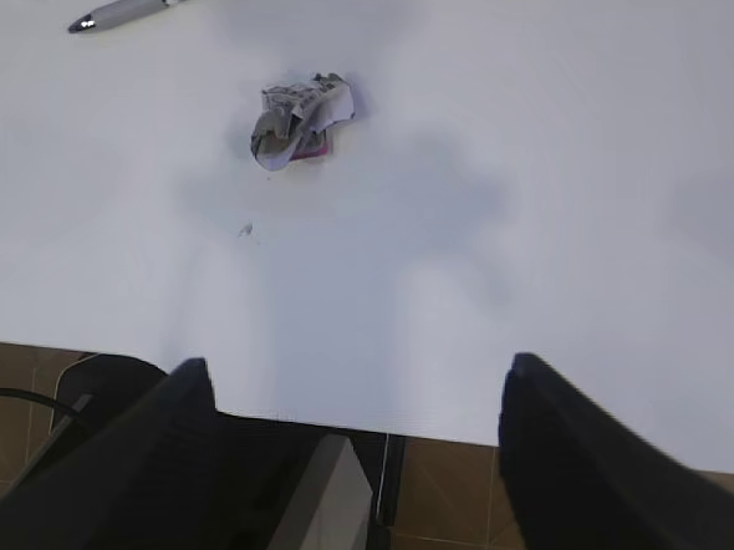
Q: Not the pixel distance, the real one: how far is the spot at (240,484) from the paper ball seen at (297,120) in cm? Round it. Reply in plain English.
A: Best guess: 54 centimeters.
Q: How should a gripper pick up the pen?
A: Close the fingers gently across the sides of its barrel rather than on the tip.
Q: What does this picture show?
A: A white tabletop seen from above holds a crumpled piece of printed material and part of a pen, with dark gripper fingers at the bottom and a brown tiled floor beyond the table's edge.
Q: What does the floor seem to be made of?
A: It seems to be made of brown tiles.
